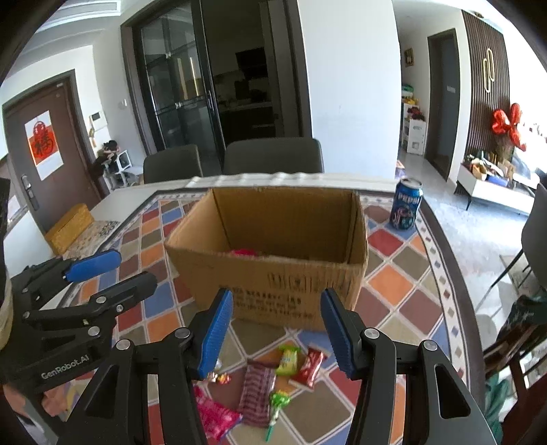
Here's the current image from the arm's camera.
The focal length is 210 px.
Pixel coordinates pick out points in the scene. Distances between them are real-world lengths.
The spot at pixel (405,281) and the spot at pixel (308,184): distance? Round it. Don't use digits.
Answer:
forty-one centimetres
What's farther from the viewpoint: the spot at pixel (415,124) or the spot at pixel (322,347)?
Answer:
the spot at pixel (415,124)
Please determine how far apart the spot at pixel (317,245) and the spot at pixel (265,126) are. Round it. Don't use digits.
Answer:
three hundred thirty centimetres
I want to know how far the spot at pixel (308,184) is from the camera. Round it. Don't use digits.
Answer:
sixty-three centimetres
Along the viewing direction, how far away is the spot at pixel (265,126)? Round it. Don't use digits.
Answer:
three hundred eleven centimetres
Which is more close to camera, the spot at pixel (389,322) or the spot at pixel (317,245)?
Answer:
the spot at pixel (389,322)
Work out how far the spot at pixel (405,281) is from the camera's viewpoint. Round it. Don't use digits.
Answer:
thirty-two centimetres
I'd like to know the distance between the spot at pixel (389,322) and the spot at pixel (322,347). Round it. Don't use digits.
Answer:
eleven centimetres
